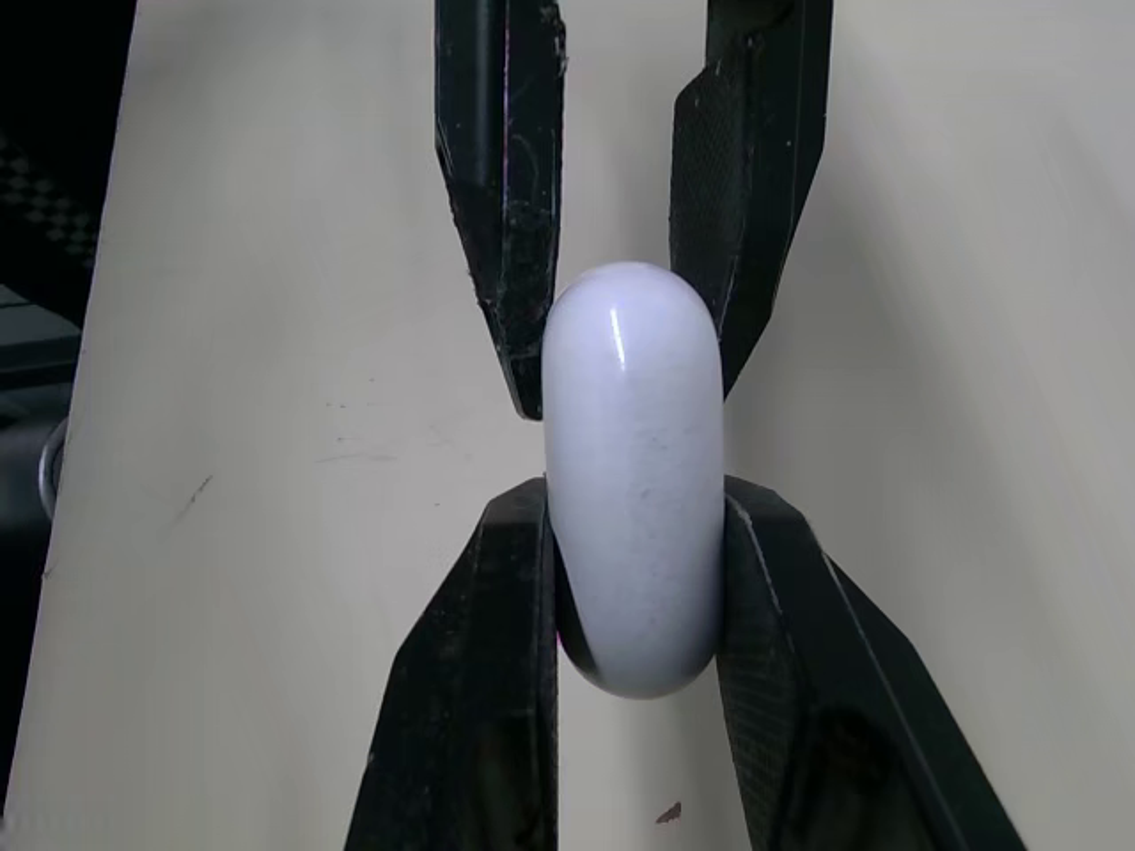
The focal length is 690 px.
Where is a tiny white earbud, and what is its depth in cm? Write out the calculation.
Location: (632, 362)
Opposite edges: (633, 263), (633, 695)
Size in pixels = 695 − 263 = 432 px
Actual size ≈ 4.7 cm
Depth = focal length × actual size ÷ size in pixels = 690 × 4.7 ÷ 432 = 7.5 cm
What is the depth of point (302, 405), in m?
0.21
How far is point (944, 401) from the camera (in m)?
0.19
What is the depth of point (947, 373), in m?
0.20
